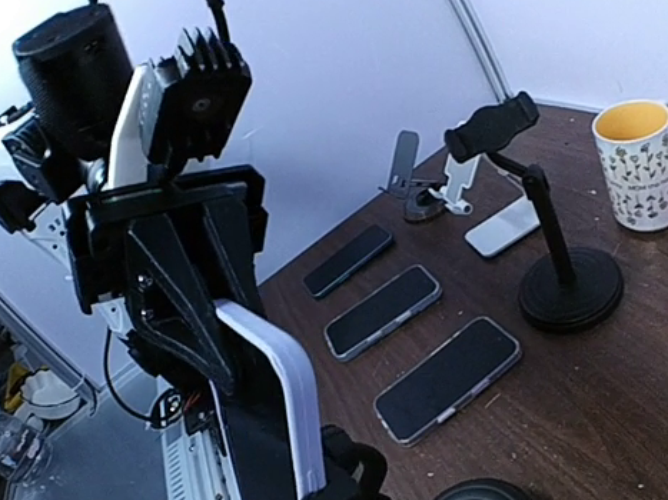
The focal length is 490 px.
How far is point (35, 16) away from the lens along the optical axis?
23.90 inches

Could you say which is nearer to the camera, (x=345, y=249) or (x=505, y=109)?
(x=505, y=109)

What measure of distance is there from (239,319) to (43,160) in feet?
0.643

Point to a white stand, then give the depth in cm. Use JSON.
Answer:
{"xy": [458, 180], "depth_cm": 54.1}

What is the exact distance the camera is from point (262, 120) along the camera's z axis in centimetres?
80.1

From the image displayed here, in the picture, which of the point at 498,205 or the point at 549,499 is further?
the point at 498,205

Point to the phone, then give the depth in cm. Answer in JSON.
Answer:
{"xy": [281, 469], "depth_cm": 17.7}

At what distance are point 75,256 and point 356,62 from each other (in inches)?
28.74

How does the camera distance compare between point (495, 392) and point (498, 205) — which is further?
point (498, 205)

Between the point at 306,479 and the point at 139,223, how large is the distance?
12.2cm

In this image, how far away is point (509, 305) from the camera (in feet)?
1.623

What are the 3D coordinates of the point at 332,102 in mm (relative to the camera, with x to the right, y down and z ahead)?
(-2, -262, 833)

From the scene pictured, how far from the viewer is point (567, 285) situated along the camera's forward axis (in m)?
0.448

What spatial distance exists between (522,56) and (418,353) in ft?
2.025

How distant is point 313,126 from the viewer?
83.6cm

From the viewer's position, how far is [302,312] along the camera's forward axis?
69.6 centimetres

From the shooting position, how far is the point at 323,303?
68.4 centimetres

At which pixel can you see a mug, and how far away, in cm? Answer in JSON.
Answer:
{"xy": [638, 162], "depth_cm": 40.3}

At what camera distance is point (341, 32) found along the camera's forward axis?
0.796 metres

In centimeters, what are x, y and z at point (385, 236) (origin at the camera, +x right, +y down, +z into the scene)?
(7.6, -2.0, 71.6)
